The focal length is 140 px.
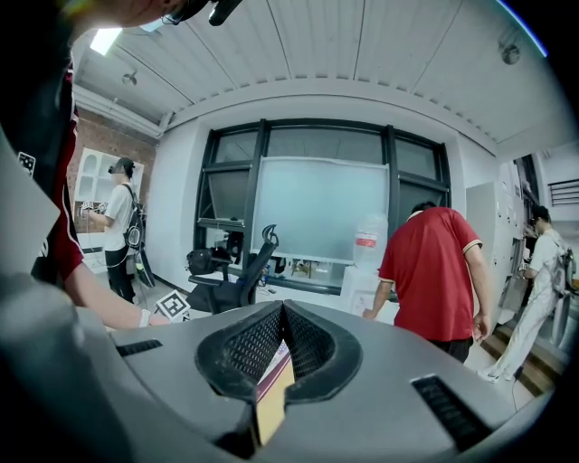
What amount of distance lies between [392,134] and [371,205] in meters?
0.99

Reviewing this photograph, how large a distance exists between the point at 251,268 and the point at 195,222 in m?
1.28

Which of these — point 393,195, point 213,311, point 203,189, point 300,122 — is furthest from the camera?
point 203,189

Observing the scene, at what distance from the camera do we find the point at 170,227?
1.62m

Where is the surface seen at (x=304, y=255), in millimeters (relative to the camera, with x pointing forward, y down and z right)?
(1624, 288, 209)

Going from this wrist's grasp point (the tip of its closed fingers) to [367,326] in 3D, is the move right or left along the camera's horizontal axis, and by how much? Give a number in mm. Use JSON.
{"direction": "right", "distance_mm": 55}

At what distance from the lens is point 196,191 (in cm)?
178.5

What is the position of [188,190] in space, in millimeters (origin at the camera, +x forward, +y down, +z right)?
(1637, -577, -1374)

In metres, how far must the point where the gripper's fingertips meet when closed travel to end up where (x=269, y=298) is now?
1.38

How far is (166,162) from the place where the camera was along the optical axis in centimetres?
163.1

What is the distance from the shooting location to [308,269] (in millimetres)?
1672

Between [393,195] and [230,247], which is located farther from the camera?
[230,247]

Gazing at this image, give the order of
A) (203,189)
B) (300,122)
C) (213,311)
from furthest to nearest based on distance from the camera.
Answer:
(203,189)
(300,122)
(213,311)

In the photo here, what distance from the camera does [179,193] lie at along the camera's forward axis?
5.150 feet

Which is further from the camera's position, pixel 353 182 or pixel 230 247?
pixel 230 247

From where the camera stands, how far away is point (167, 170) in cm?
162.0

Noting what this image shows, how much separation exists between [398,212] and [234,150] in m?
2.37

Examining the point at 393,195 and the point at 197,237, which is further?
the point at 197,237

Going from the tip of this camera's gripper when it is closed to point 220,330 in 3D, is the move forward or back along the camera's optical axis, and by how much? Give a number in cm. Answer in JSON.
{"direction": "back", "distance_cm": 4.3}

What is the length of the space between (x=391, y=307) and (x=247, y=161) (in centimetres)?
249.6

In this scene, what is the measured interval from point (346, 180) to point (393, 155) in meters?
0.68

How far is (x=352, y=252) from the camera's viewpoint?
1519mm

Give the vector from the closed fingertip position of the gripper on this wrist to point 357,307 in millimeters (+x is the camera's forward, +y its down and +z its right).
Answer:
(809, 540, 556)

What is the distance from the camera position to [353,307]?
92.0 cm

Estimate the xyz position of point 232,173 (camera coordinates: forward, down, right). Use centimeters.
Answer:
(176.7, -82.0, -75.8)

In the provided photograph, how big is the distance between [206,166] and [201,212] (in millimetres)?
700

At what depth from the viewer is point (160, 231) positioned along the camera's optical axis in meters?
1.67
